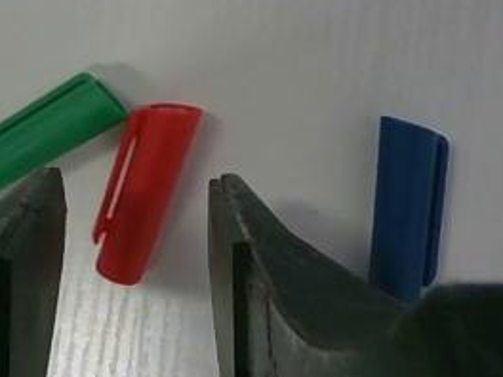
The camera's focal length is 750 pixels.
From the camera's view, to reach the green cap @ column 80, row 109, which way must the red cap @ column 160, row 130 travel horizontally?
left
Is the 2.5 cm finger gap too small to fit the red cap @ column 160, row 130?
nope
